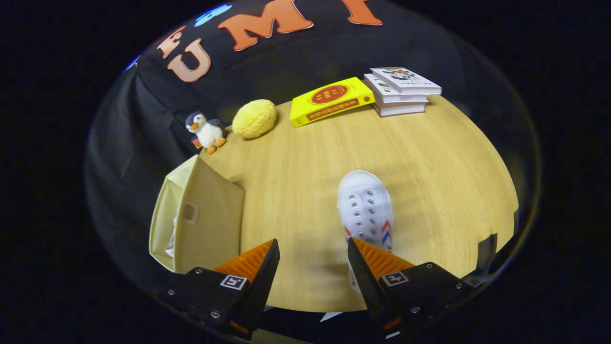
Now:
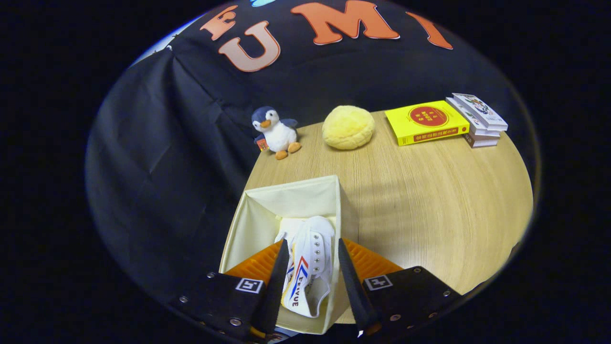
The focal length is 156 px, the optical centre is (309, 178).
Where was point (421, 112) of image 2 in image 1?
[323, 92]
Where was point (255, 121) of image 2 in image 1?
[187, 125]
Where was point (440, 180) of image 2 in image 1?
[328, 154]
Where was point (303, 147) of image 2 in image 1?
[227, 141]
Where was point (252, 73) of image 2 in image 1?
[192, 82]
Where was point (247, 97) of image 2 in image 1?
[192, 103]
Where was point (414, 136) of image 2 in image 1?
[307, 116]
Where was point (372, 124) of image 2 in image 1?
[270, 112]
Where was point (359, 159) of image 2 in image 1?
[260, 145]
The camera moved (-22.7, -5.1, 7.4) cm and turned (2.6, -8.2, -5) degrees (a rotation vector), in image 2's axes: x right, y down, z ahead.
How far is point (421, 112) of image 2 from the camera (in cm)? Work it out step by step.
Same point in image 1: (323, 92)
Lens distortion: too large to triangulate
Estimated depth ≈ 38.0 cm
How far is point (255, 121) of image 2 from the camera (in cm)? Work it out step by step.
Same point in image 1: (187, 125)
Lens distortion: too large to triangulate
Estimated depth ≈ 46.8 cm
